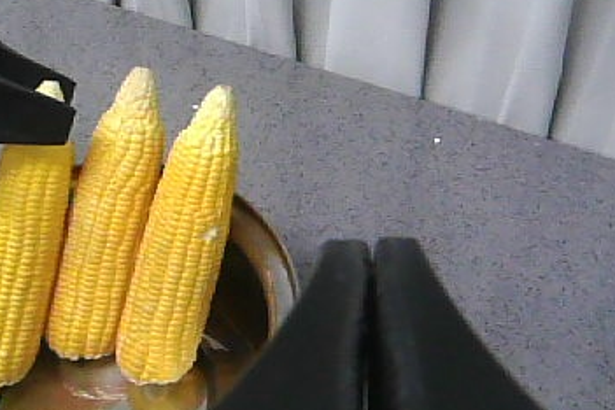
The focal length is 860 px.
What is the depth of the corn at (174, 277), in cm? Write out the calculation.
Physical size ≈ 17.8 cm
Edge pixels: (147, 383), (224, 86)
Size in pixels = √((224 - 147)² + (383 - 86)²) = 307 px
Distance from the camera = focal length × physical size / size in pixels = 860 × 17.8 / 307 = 49.9 cm
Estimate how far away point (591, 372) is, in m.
0.61
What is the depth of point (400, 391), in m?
0.08
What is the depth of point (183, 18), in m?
0.89
